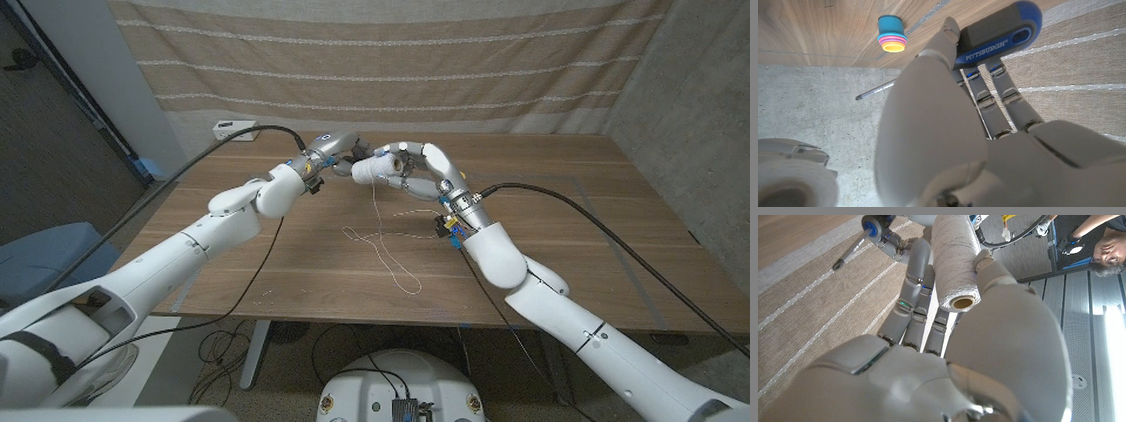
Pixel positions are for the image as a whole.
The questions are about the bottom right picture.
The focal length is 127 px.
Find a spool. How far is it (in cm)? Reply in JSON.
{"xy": [955, 261], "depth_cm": 11.4}
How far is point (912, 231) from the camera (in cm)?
66.4
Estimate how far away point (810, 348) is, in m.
0.41
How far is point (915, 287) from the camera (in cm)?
11.0
